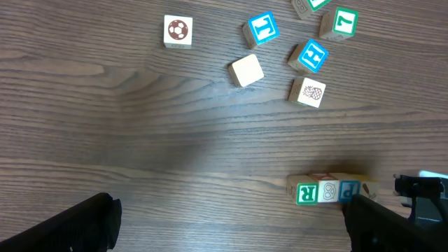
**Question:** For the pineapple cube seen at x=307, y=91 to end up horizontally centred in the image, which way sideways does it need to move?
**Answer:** left

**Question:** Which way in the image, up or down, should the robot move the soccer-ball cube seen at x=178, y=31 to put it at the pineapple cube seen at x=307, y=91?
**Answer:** down

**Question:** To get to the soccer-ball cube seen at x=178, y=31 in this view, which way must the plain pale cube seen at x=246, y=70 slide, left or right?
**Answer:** left

